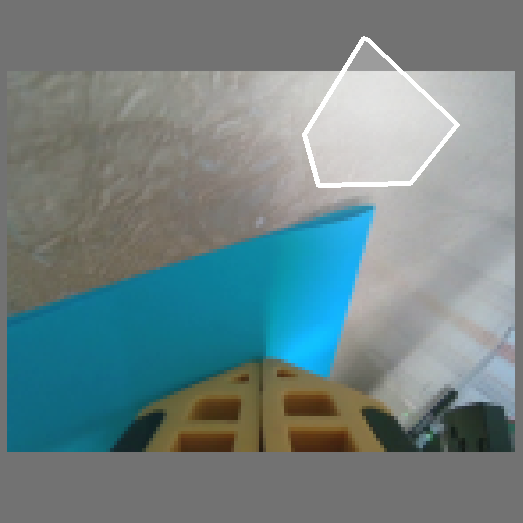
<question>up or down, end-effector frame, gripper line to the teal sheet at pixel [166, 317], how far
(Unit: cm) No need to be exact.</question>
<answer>3 cm up</answer>
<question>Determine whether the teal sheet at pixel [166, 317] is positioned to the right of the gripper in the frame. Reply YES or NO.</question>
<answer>NO</answer>
